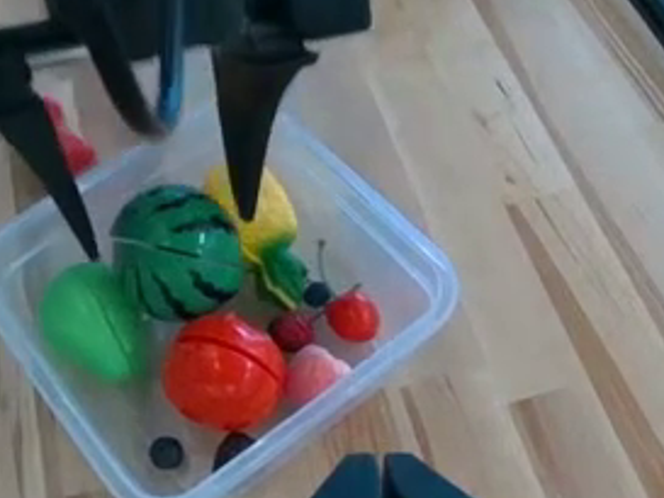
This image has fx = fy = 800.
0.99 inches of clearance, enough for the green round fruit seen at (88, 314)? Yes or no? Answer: No
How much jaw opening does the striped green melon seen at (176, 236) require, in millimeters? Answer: 58 millimeters
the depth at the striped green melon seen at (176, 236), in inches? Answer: 14.4 inches
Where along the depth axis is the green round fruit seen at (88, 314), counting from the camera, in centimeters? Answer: 37.2 centimeters
